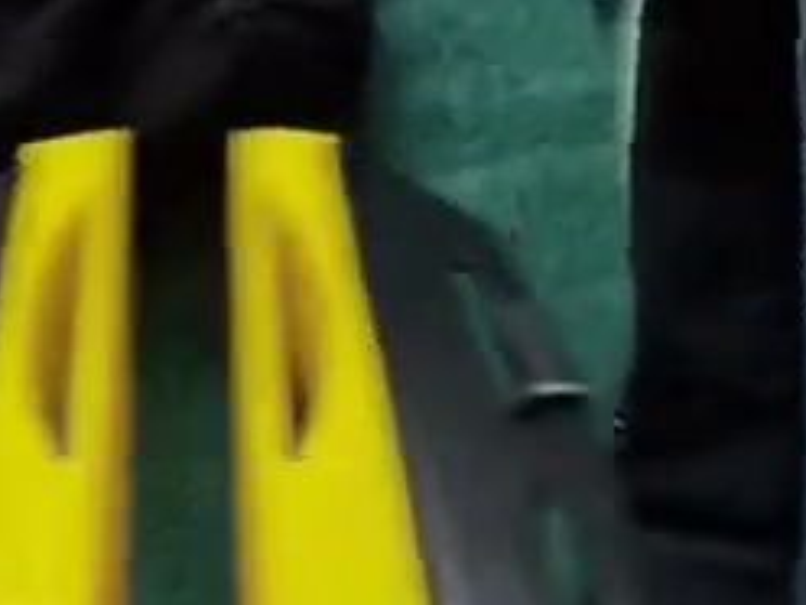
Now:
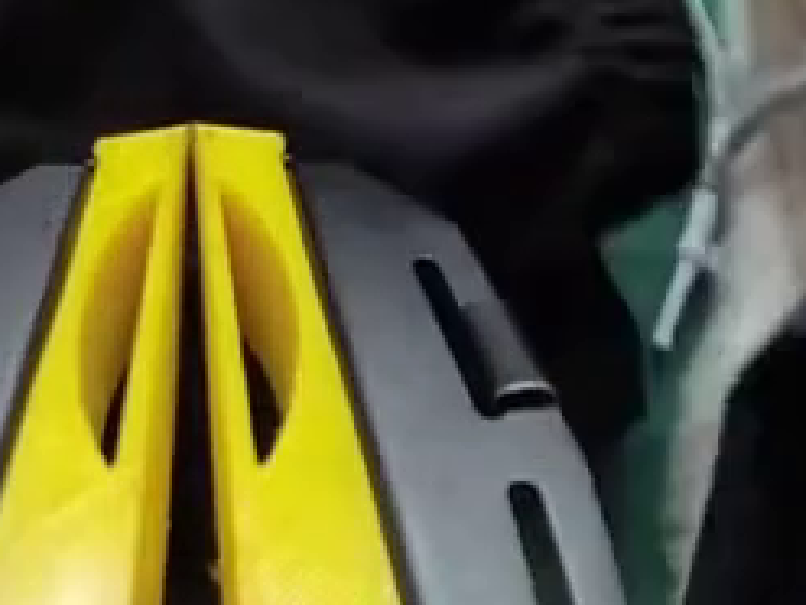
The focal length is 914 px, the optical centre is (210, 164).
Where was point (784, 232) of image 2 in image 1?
out of view
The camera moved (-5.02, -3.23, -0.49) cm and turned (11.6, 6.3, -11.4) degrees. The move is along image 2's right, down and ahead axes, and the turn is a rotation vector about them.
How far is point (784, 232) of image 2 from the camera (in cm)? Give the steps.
Same point in image 1: out of view, so can't triangulate
Depth ≈ 22.7 cm
